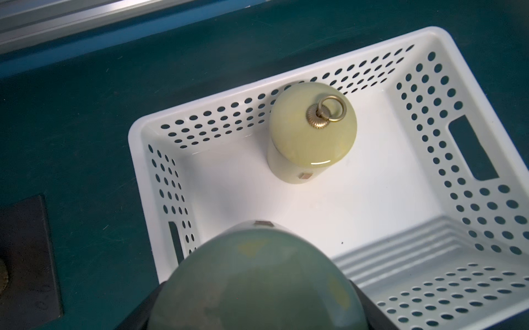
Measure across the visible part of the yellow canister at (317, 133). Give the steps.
Real span ≈ 7.6 cm
Endpoints: (269, 130), (355, 136)
Apparent span = sqrt((355 - 269)^2 + (136 - 130)^2) = 86 px
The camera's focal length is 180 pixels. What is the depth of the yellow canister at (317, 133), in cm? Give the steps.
Distance = focal length * real span / apparent span = 180 * 7.6 / 86 = 15.9 cm
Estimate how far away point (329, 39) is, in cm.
28.1
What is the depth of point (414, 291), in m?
0.205
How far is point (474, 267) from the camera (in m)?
0.208
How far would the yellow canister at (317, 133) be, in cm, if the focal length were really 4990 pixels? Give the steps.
Distance = focal length * real span / apparent span = 4990 * 7.6 / 86 = 441.0 cm
